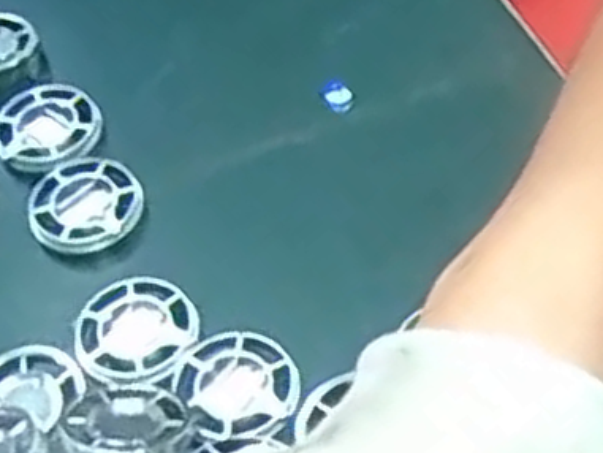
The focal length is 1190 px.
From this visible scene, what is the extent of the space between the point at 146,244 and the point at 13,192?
57 mm

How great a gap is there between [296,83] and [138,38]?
72 mm

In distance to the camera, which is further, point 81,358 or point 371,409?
point 81,358

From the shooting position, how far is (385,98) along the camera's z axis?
0.454 meters

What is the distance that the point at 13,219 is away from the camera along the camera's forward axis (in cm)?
42.7

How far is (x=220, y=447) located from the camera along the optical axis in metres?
0.347

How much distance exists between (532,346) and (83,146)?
24.0cm

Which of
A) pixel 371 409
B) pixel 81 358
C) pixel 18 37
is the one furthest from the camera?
pixel 18 37

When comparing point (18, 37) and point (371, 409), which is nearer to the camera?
point (371, 409)

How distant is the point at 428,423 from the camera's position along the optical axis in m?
0.237

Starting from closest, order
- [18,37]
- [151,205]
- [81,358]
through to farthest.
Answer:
[81,358]
[151,205]
[18,37]

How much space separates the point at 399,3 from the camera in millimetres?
489

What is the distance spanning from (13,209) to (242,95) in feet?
0.314

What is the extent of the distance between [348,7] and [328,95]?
0.057 meters

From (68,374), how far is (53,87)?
5.37 inches

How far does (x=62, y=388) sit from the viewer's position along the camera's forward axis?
0.370m

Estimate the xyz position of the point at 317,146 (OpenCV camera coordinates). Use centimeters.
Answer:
(0.6, -2.9, 44.2)

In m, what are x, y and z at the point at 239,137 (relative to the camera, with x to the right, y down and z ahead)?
(-0.023, -0.033, 0.443)

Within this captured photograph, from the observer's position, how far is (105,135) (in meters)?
0.446

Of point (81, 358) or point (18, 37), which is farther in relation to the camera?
point (18, 37)

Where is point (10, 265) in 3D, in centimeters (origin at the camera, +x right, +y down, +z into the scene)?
(-10.0, 1.3, 41.2)

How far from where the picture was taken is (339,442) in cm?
24.1

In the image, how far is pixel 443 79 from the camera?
1.509 feet
